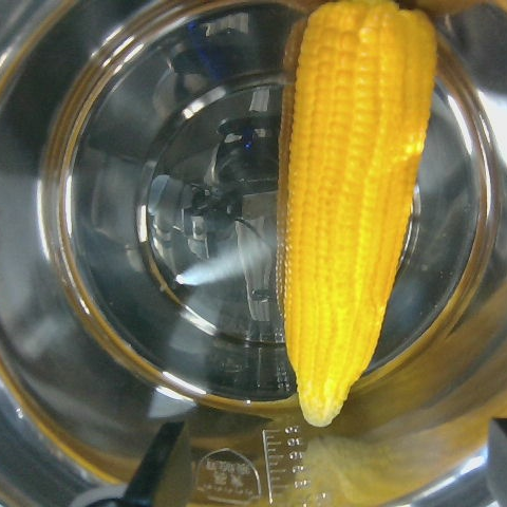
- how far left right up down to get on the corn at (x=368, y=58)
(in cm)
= right: 1.0, up: 11.9
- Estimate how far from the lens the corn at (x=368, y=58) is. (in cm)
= 15.0
